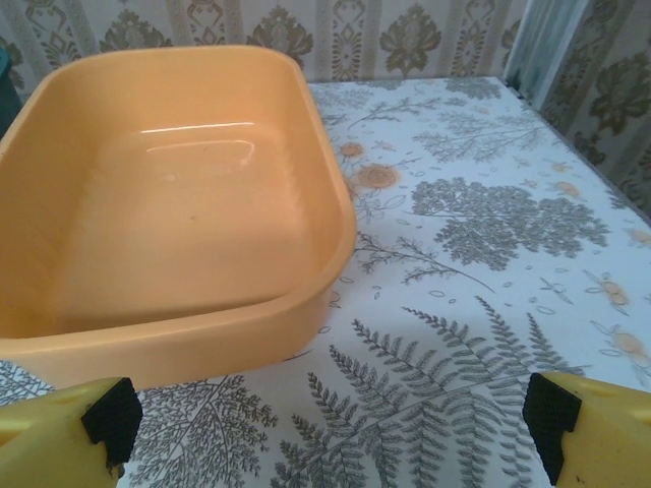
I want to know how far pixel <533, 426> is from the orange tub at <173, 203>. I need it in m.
It's about 0.240 metres.

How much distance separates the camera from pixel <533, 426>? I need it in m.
Close to 0.091 metres.

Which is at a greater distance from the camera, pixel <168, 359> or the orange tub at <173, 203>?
It's the orange tub at <173, 203>.

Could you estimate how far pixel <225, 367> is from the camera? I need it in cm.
Estimated at 17.2 centimetres.

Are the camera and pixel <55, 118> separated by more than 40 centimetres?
No

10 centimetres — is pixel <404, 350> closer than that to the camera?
No

